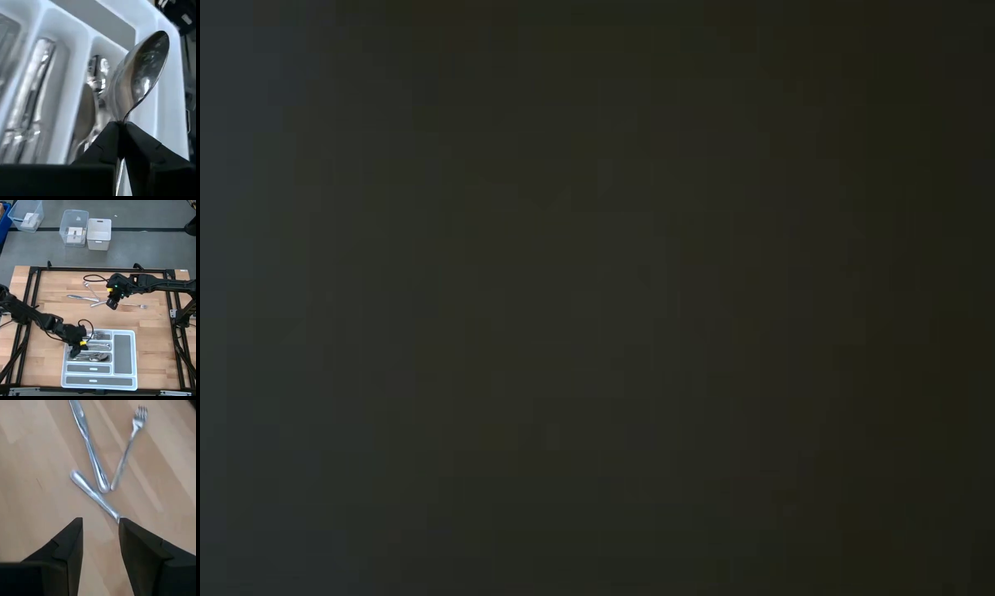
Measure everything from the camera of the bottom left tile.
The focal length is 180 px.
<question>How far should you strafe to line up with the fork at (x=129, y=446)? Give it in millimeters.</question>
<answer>For the fork at (x=129, y=446): 70 mm right.</answer>
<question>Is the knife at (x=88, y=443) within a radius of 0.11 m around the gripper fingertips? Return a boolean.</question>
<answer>False</answer>
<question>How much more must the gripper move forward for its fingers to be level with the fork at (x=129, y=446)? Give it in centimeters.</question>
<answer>23.4 cm in the pointing direction.</answer>
